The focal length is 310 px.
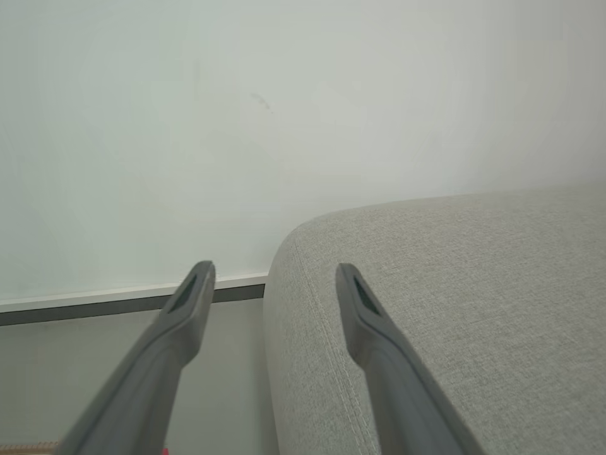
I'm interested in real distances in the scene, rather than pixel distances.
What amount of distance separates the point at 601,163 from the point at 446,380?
33.32 inches

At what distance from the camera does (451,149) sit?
0.651 meters

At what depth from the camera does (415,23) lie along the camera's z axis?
0.526 meters

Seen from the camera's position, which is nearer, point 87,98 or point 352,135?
point 87,98

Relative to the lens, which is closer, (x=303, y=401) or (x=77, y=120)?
(x=303, y=401)

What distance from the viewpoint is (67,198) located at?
0.537m

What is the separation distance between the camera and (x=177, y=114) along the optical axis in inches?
20.28

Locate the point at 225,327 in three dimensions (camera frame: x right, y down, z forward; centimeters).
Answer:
(-17.0, 21.9, 65.1)

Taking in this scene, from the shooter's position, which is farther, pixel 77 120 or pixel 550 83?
pixel 550 83

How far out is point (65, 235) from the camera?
0.566 metres

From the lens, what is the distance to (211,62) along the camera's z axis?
0.492 metres

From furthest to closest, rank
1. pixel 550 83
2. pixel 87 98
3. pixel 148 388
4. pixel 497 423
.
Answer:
pixel 550 83 > pixel 87 98 > pixel 497 423 > pixel 148 388

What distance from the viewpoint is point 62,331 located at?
61.2cm

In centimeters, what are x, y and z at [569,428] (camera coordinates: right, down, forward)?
(13.2, 9.9, 14.7)

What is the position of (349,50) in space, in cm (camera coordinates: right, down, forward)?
(7.4, -28.8, 52.7)

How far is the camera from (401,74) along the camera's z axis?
56.1 cm

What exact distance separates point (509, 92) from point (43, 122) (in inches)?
32.38

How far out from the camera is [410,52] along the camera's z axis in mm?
546

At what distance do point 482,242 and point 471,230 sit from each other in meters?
0.022

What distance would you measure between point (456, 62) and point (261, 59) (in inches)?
13.36

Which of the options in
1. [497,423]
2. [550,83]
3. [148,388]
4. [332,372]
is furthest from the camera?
[550,83]

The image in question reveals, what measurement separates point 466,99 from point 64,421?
0.904 meters

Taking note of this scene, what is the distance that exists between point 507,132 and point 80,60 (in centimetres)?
77.5
